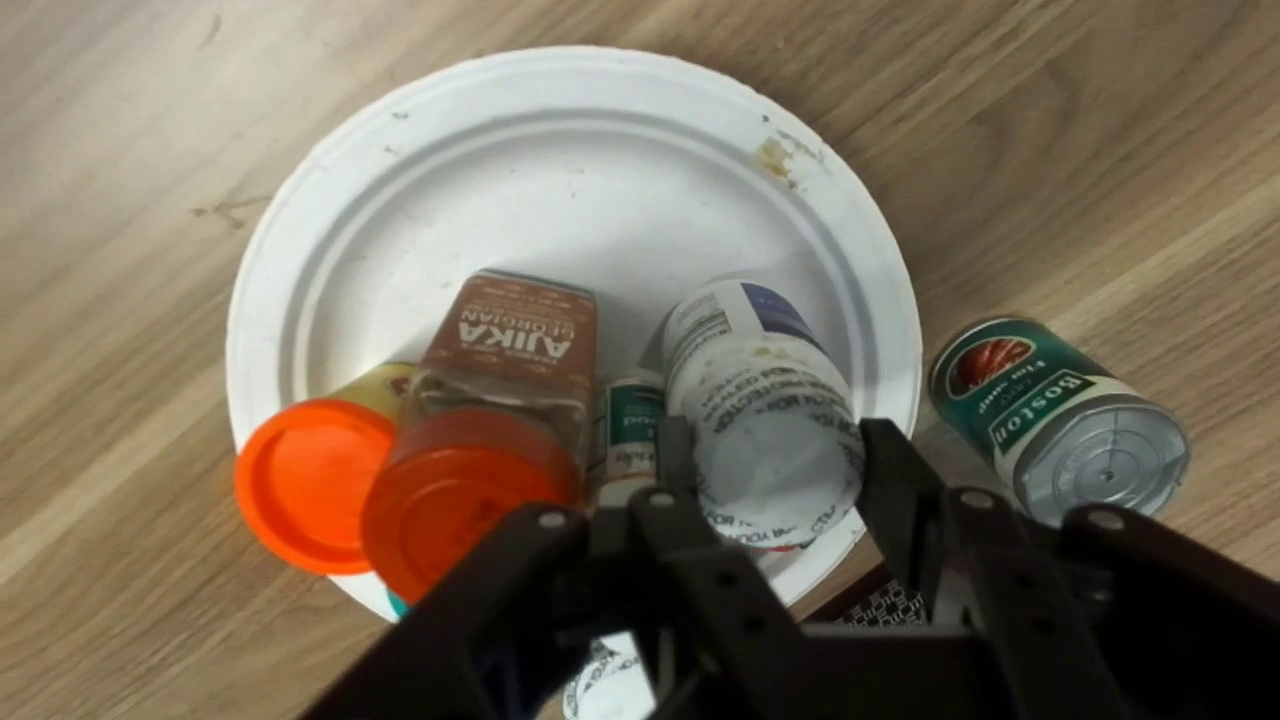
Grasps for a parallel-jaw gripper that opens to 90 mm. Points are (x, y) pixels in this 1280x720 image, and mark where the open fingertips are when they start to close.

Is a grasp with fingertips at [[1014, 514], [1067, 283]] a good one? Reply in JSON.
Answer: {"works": true}

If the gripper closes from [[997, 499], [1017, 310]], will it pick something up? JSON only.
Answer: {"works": true}

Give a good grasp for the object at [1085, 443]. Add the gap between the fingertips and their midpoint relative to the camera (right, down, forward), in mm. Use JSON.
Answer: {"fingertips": [[916, 408], [1188, 407]], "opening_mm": 85, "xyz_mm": [126, 13, 225]}

